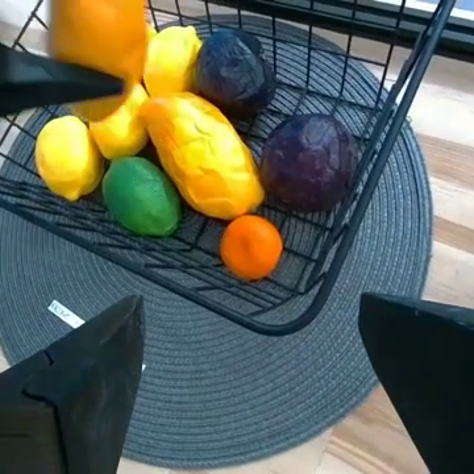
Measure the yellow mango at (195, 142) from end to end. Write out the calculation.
True span ≈ 10.5 cm
Edge pixels: (164, 96), (244, 215)
Apparent span = √((244 - 164)² + (215 - 96)²) = 143 px
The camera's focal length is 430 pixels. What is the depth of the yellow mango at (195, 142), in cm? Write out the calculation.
Depth = focal length · true span / apparent span = 430 · 10.5 / 143 = 31.6 cm
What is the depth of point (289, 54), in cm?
36.2
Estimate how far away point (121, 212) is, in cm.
31.2
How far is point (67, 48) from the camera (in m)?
0.236
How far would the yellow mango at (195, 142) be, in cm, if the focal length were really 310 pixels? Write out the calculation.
Depth = focal length · true span / apparent span = 310 · 10.5 / 143 = 22.8 cm
